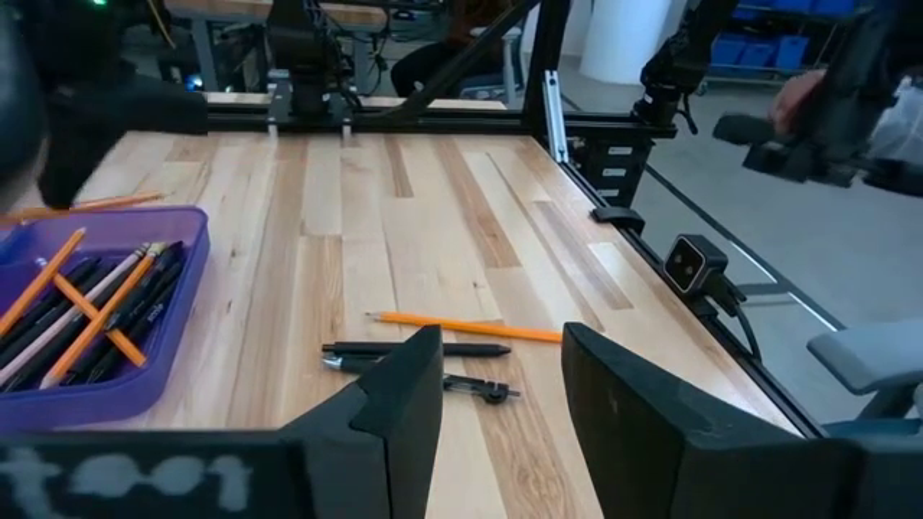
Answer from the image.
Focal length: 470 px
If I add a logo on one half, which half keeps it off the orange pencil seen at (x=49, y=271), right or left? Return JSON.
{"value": "right"}
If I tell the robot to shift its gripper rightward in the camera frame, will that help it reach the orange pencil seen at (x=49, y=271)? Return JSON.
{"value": "no"}
